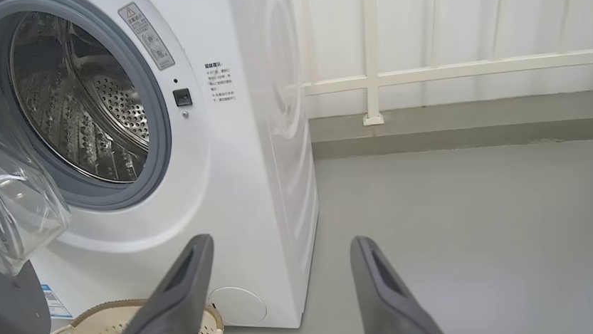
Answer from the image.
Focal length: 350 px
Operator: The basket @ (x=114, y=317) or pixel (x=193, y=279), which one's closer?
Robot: pixel (x=193, y=279)
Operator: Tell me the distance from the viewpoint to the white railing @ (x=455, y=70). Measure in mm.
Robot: about 1129 mm
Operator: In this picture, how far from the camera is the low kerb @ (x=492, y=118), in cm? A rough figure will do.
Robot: about 114 cm
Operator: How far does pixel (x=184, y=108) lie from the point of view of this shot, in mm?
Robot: about 448 mm
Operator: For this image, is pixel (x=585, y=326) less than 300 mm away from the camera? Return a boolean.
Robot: false
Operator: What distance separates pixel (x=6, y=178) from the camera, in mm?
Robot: about 325 mm
